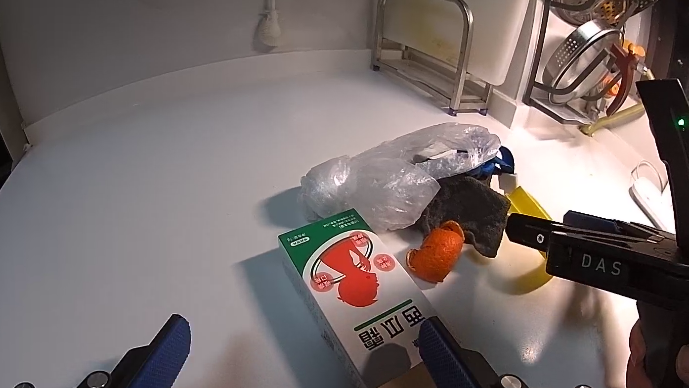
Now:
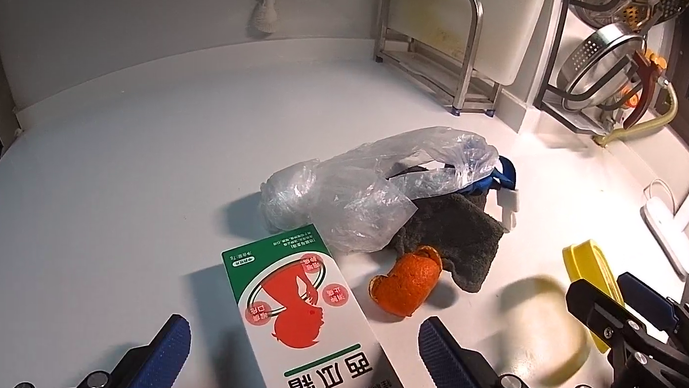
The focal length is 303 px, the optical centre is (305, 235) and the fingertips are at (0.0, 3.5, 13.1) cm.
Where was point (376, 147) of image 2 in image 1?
[397, 142]
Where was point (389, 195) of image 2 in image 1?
[417, 176]
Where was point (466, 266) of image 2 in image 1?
[483, 235]
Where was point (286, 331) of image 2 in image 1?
[349, 293]
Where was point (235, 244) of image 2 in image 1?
[285, 229]
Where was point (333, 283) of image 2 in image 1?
[381, 253]
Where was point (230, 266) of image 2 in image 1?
[288, 246]
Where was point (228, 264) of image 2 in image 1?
[286, 244]
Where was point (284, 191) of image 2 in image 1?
[325, 181]
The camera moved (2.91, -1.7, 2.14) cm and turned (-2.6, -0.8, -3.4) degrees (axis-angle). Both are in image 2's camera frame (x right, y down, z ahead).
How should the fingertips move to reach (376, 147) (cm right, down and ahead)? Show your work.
Match in image 1: (397, 142)
Lens distortion: too large to triangulate
Depth by eye ≈ 17.1 cm
Right of the camera ≈ 4.2 cm
Down from the camera ≈ -5.2 cm
Offset = (right, down, depth) - fingertips = (4.2, -5.2, 17.1) - (0.0, 3.5, 13.1) = (4.2, -8.7, 4.0) cm
Between the fingers? no
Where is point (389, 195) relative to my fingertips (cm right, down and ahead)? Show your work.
Match in image 1: (417, 176)
Lens distortion: too large to triangulate
Depth by eye ≈ 14.0 cm
Right of the camera = (x - centre x) · depth / focal length = (389 - 305) · 14.0 / 303 = 3.9 cm
Down from the camera = (y - centre y) · depth / focal length = (195 - 235) · 14.0 / 303 = -1.8 cm
Offset = (right, down, depth) - fingertips = (3.9, -1.8, 14.0) - (0.0, 3.5, 13.1) = (3.9, -5.3, 0.9) cm
Between the fingers? no
